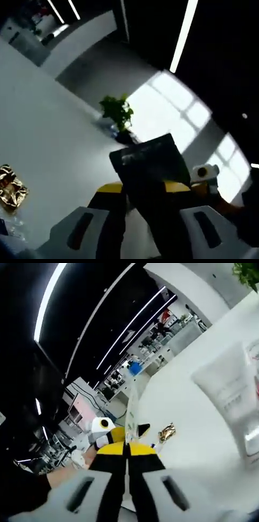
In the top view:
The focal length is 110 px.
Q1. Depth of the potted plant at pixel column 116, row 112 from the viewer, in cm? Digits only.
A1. 102.7

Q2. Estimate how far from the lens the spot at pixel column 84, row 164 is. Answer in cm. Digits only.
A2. 33.1

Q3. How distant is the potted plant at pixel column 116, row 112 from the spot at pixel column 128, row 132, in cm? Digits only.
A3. 40.5

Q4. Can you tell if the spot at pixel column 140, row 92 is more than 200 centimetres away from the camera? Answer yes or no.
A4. Yes.

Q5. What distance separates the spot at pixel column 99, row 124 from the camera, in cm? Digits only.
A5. 103.3

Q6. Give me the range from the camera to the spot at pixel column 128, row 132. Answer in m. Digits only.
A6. 1.373

